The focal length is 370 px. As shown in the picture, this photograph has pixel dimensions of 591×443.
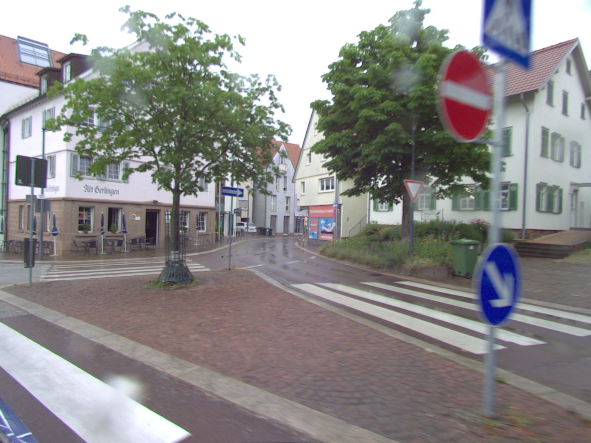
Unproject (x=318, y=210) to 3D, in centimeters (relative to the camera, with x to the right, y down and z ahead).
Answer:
(191, -88, 3124)

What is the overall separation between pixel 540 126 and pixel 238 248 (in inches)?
773

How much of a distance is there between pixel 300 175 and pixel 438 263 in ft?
76.1

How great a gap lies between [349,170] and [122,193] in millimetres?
13701

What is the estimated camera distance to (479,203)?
777 inches

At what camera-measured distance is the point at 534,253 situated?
52.6ft

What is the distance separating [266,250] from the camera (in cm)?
5130

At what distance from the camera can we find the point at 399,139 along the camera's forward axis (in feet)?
41.4

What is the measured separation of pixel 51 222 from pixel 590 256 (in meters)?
25.1

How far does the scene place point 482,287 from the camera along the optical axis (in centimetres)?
928

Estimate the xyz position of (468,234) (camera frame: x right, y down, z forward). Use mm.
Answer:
(7895, 559, 16979)

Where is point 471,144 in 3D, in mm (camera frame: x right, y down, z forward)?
(6050, -2562, 12821)

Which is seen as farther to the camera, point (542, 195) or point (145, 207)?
point (145, 207)

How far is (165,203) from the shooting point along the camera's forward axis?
2352 cm

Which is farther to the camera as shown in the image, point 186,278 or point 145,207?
point 145,207

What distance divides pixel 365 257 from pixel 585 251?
30.9ft

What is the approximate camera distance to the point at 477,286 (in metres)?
9.37

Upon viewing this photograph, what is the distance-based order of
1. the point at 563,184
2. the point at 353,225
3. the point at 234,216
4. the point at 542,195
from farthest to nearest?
the point at 234,216
the point at 353,225
the point at 563,184
the point at 542,195

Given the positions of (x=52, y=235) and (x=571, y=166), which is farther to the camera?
(x=571, y=166)

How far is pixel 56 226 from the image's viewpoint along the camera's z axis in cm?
1904

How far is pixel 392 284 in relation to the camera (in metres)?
12.5

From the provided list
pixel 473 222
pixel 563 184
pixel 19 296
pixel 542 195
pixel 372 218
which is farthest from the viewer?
pixel 372 218

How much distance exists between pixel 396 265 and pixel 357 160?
12.7 ft
